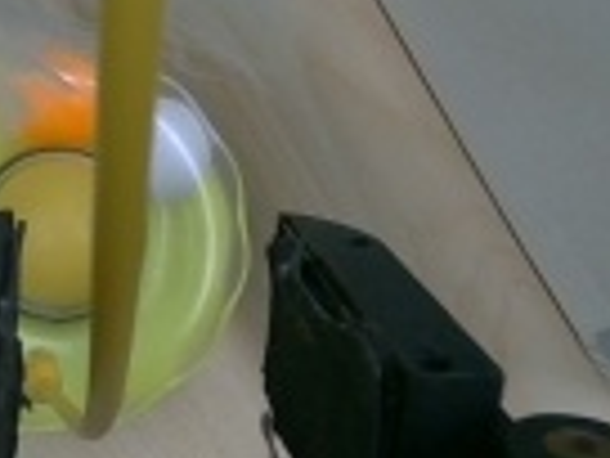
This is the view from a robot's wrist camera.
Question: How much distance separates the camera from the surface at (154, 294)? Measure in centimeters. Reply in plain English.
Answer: The surface at (154, 294) lies at roughly 21.0 cm from the camera.

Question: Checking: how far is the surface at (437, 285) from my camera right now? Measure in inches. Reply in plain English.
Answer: The surface at (437, 285) lies at roughly 11.6 in from the camera.

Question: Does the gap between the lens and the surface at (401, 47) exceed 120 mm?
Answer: yes

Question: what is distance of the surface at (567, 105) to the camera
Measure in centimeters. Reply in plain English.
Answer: The distance from the camera to the surface at (567, 105) is 24.5 cm.

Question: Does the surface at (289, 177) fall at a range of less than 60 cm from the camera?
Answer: yes

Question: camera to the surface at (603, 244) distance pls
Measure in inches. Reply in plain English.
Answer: Seen from the camera, the surface at (603, 244) lies at a depth of 10.5 in.

